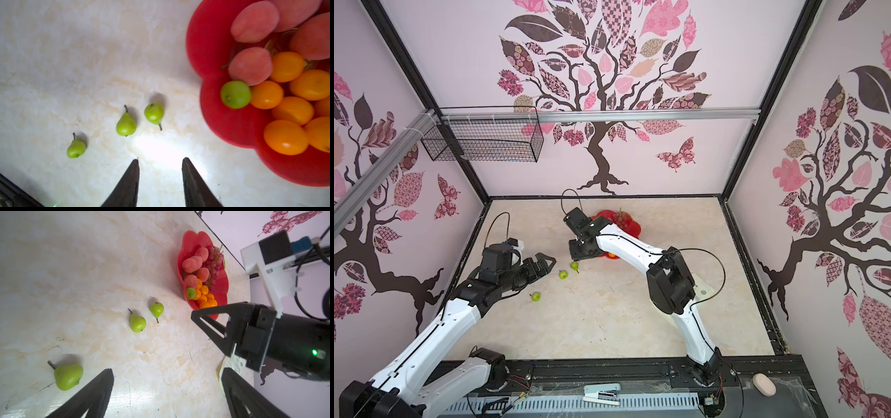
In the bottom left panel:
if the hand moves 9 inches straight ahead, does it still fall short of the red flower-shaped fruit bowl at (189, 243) yes
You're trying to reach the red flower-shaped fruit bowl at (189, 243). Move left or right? right
